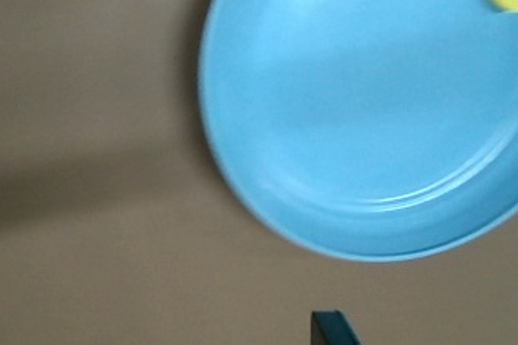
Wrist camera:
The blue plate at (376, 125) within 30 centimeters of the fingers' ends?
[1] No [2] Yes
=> 2
